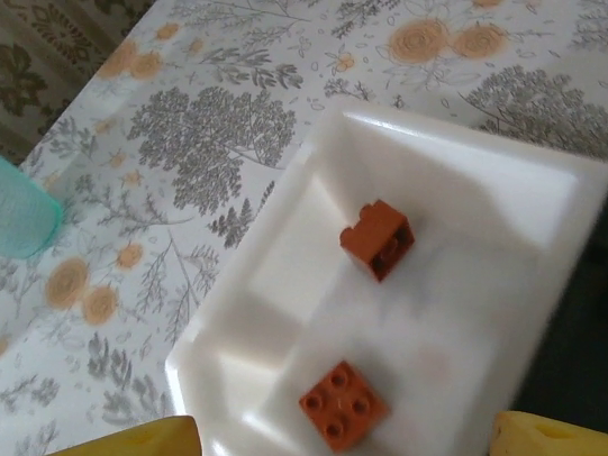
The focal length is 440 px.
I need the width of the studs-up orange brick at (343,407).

3 centimeters

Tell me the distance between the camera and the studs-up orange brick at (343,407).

21 centimeters

